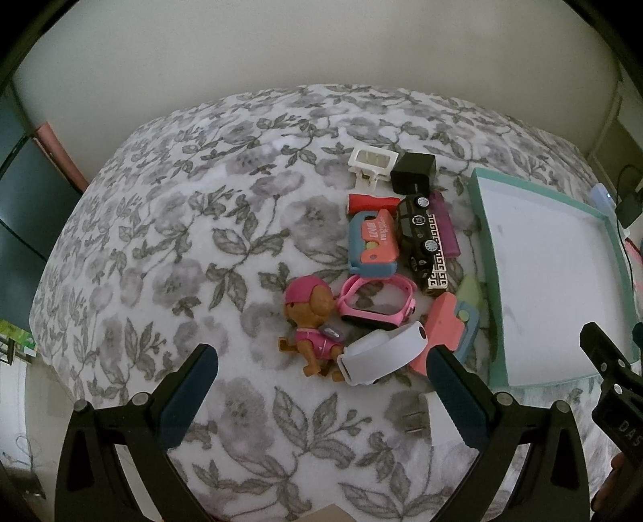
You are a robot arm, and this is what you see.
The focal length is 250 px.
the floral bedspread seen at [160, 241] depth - 27.1 cm
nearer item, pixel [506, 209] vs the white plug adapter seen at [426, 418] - the white plug adapter seen at [426, 418]
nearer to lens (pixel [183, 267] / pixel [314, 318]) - pixel [314, 318]
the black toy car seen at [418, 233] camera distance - 17.8 cm
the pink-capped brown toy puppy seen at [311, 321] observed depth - 18.0 cm
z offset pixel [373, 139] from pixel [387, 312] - 9.6 cm
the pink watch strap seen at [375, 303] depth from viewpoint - 20.6 cm
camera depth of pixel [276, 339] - 20.3 cm
